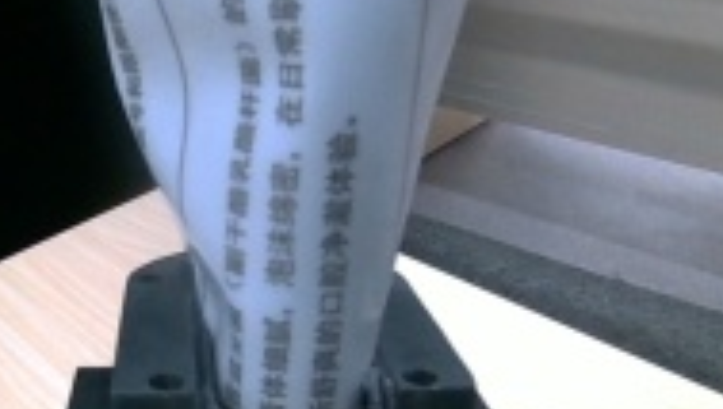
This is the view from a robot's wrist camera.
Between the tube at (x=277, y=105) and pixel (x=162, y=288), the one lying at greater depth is pixel (x=162, y=288).
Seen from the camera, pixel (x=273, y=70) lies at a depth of 0.063 m.
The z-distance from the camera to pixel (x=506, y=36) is 1.715 m.
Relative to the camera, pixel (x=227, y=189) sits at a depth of 0.068 m.
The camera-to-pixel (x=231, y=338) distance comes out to 0.075 m.
